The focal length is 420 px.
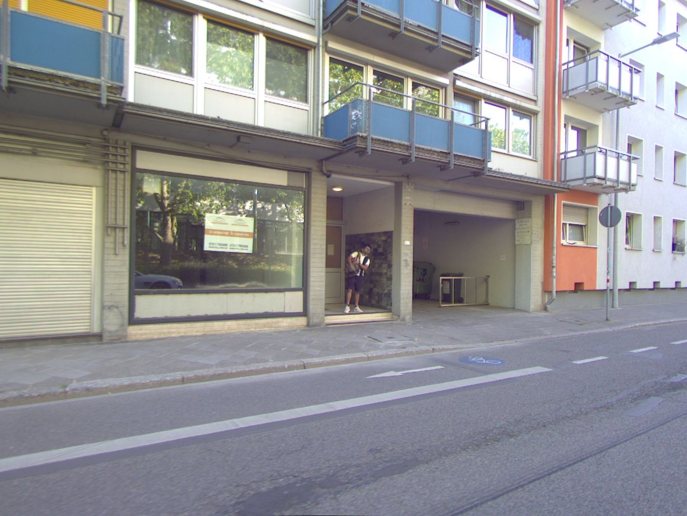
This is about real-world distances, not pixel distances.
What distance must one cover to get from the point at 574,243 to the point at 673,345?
20.6 ft

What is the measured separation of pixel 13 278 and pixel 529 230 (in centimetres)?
1315

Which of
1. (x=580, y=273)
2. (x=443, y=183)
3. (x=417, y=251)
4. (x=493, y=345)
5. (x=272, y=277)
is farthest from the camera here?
(x=417, y=251)

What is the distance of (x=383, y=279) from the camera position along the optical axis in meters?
11.0

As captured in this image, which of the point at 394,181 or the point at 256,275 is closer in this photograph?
the point at 394,181

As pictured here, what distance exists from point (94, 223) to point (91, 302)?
51.4 inches

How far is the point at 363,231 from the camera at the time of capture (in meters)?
11.8

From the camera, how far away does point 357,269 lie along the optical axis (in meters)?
10.3

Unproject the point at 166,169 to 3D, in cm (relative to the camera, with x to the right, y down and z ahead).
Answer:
(-329, -158, 771)

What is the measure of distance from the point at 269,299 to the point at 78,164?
4.19 metres

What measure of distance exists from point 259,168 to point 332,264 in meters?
4.86

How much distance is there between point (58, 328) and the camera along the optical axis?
6.77 m

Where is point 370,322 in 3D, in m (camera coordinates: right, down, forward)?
(0.62, 1.45, 9.93)

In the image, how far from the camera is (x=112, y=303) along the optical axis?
710 centimetres

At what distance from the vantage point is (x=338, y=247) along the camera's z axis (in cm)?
1265

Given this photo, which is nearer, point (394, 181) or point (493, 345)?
point (493, 345)

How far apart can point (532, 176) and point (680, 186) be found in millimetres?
11642

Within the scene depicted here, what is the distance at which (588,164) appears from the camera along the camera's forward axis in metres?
13.2

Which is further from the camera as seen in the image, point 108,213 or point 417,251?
point 417,251

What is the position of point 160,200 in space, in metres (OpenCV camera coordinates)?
(-6.17, -1.88, 14.00)

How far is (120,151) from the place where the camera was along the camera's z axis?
23.6ft

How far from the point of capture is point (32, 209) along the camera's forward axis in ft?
21.6

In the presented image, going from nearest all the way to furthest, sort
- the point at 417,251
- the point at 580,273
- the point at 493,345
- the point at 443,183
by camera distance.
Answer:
the point at 493,345 → the point at 443,183 → the point at 580,273 → the point at 417,251
